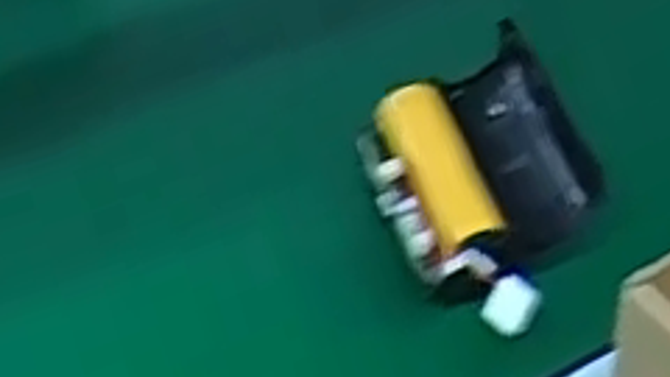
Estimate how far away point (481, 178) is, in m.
0.485
